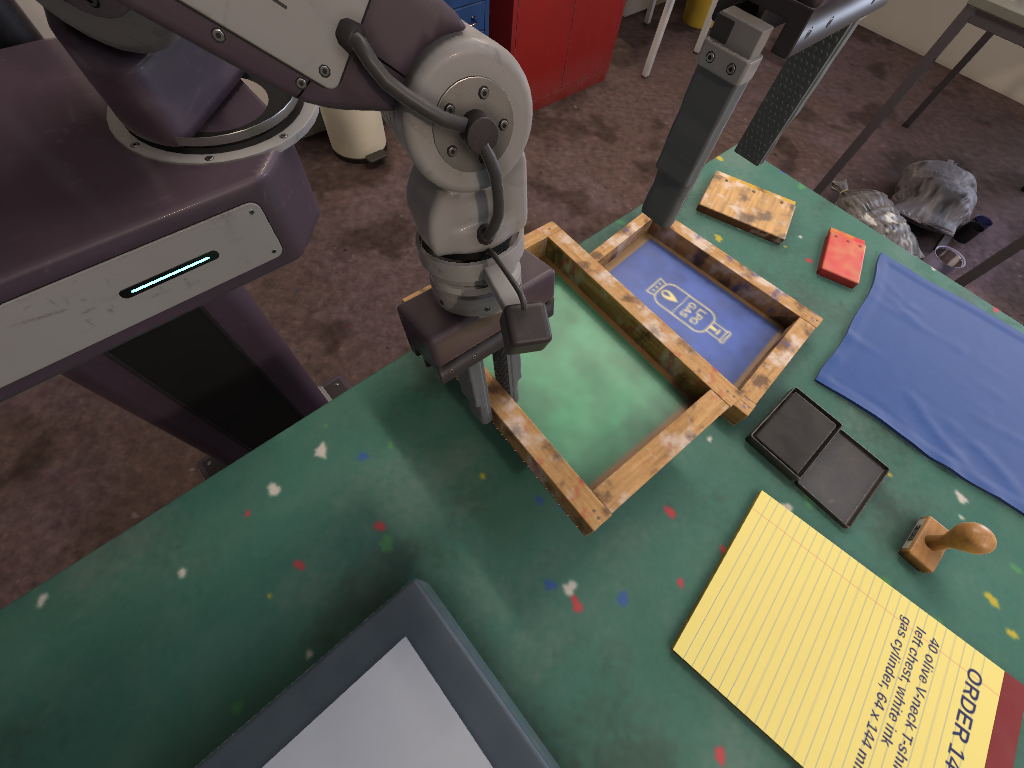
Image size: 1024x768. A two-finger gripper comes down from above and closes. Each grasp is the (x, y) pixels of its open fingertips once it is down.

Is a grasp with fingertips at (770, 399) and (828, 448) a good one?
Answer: Yes

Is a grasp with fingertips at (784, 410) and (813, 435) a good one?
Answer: No

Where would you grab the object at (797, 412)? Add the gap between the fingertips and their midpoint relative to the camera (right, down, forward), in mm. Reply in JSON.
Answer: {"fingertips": [[758, 412], [820, 459]], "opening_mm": 89, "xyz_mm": [354, 66, 537]}

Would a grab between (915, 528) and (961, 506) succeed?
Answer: No

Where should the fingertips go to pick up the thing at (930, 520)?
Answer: [[951, 509], [961, 571]]

